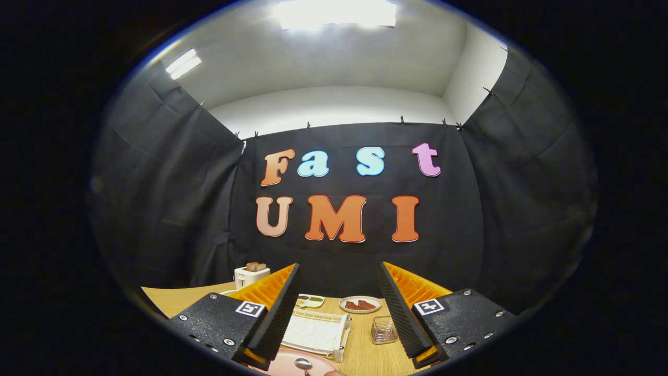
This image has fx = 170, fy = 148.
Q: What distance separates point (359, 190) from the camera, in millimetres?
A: 988 mm.
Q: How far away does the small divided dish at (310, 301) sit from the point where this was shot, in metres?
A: 0.660 m.
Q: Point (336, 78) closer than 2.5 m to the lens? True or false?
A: True.
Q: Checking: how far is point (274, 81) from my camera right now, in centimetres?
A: 170.8 cm.
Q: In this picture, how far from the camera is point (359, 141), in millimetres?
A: 1129 mm.
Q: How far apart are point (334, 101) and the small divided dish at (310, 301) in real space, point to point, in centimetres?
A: 210.1 cm.
